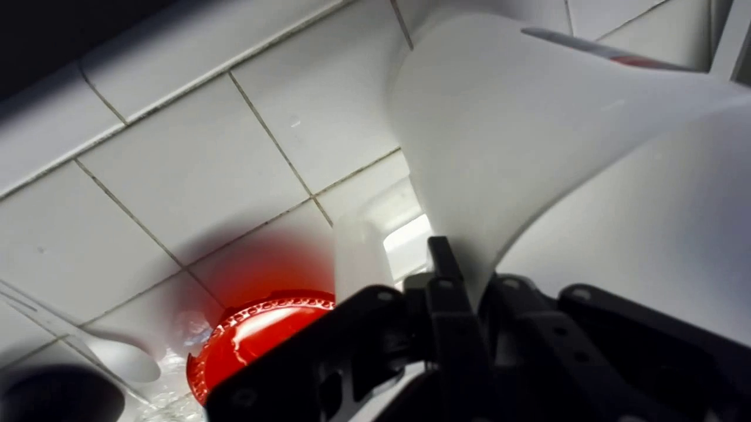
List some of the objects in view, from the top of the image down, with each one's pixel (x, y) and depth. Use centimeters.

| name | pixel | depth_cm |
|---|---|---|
| red plastic lid | [244, 336] | 34.8 |
| white plastic spoon | [129, 362] | 34.6 |
| black round object | [59, 392] | 32.9 |

